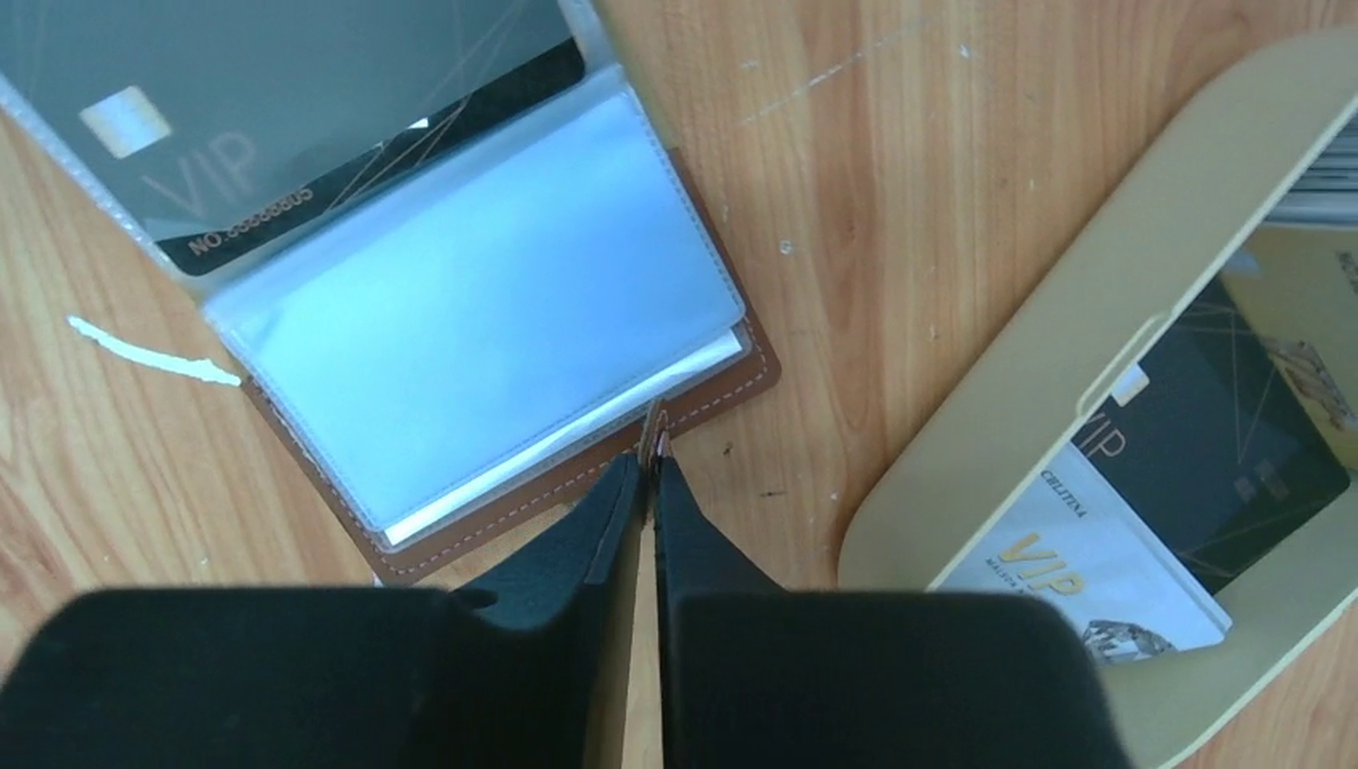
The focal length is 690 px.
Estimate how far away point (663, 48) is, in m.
0.141
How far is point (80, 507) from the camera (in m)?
0.157
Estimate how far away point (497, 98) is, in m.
0.125
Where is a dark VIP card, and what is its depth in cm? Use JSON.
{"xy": [1209, 452], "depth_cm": 16.4}
